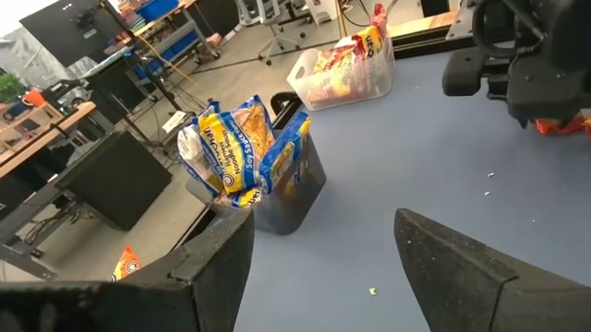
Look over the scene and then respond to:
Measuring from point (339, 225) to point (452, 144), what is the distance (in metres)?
0.187

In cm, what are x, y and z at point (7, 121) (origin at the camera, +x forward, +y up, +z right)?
(250.9, 40.4, -245.9)

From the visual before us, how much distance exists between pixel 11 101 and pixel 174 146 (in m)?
1.370

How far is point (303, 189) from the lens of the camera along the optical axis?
41.5cm

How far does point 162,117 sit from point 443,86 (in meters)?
3.985

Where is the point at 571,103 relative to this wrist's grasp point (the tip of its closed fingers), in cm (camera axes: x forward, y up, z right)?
(11.5, 6.9, 19.7)

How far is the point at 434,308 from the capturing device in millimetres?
82

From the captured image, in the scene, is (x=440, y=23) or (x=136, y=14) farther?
(x=136, y=14)

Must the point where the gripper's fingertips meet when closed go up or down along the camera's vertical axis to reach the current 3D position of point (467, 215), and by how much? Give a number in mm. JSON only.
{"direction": "down", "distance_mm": 31}

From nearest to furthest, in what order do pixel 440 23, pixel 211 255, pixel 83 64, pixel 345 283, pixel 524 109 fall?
pixel 211 255 < pixel 524 109 < pixel 345 283 < pixel 440 23 < pixel 83 64

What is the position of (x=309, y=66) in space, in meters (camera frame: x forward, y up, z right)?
(0.651, 0.223, 0.025)

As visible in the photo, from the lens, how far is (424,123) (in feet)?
1.483

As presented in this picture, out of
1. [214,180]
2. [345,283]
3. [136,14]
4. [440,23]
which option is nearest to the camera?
[345,283]

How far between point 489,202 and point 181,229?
2.120m

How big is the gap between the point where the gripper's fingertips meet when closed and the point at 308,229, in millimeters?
304

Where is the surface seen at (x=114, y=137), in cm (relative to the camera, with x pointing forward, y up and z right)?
(239.6, 25.1, -147.9)

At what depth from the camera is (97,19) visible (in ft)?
9.024

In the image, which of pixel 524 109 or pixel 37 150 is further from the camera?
pixel 37 150

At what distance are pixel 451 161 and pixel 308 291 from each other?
238mm

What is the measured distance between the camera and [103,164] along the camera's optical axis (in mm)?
2282

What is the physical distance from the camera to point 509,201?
1.009 feet

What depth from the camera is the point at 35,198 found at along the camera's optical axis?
7.791 feet

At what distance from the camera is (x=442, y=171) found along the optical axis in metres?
0.374

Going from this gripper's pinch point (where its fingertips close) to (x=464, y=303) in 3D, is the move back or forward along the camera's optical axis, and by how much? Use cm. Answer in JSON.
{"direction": "back", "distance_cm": 4.1}

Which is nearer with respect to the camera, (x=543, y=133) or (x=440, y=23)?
(x=543, y=133)

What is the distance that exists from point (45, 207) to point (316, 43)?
317.2 centimetres

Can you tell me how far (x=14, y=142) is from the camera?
2.399 meters
